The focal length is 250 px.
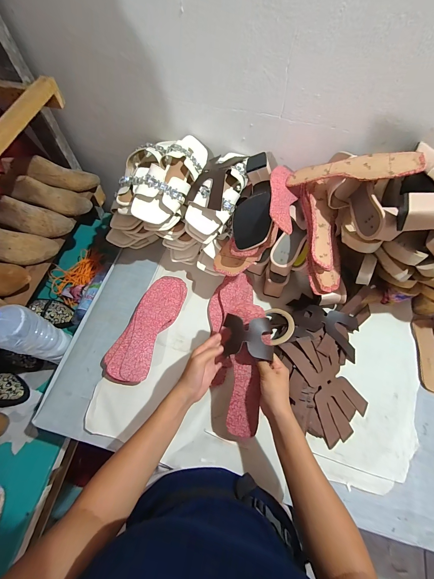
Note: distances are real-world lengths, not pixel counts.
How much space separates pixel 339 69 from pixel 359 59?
3.1 centimetres

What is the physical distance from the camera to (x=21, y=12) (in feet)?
1.661

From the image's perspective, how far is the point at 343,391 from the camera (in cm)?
53.7

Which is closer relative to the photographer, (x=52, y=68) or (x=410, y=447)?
(x=410, y=447)

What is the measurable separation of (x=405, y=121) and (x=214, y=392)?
662mm

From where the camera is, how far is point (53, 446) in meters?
0.628

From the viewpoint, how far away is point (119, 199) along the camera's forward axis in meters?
0.567

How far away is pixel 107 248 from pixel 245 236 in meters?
0.523

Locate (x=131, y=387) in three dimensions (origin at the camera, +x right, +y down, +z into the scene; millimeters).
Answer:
(-185, 213, 546)

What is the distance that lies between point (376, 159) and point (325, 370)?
0.426m

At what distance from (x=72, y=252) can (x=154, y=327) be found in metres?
0.534

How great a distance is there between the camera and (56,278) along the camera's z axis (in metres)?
0.779

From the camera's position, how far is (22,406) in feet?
2.136

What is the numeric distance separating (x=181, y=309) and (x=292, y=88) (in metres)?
0.520

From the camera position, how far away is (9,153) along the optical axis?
66.6cm

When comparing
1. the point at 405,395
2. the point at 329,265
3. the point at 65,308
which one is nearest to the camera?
the point at 329,265

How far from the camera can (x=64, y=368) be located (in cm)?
55.9

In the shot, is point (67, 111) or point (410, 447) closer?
point (410, 447)

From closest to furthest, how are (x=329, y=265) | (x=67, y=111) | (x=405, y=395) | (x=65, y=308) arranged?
(x=329, y=265), (x=405, y=395), (x=67, y=111), (x=65, y=308)

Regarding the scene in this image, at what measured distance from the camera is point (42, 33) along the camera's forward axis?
53.4 cm

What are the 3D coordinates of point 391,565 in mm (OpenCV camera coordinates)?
(705, 1113, 1013)

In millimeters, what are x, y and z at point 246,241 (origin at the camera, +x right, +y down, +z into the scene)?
(60, -96, 505)

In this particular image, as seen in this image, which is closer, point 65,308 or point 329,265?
point 329,265
